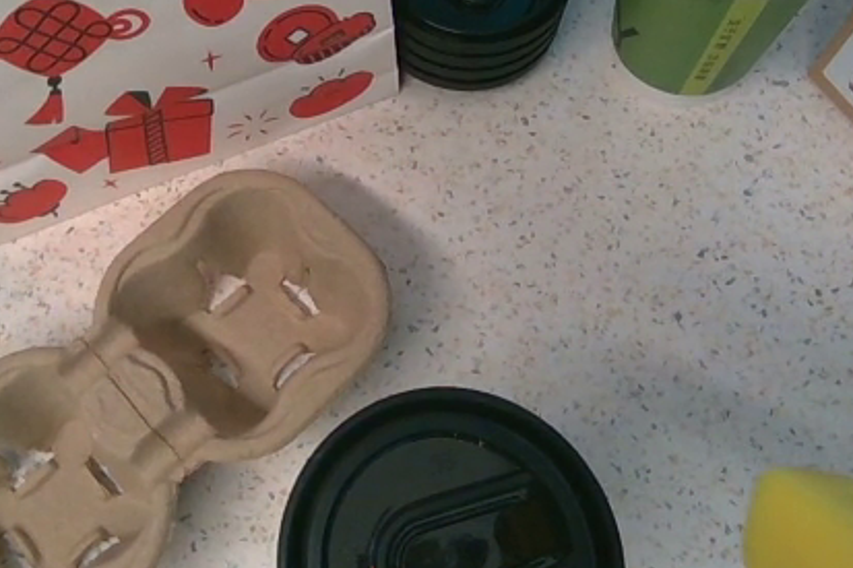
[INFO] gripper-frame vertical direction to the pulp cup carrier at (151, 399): down
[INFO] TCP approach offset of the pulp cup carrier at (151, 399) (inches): 6.7
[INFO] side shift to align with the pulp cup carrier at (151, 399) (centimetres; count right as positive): -7.6
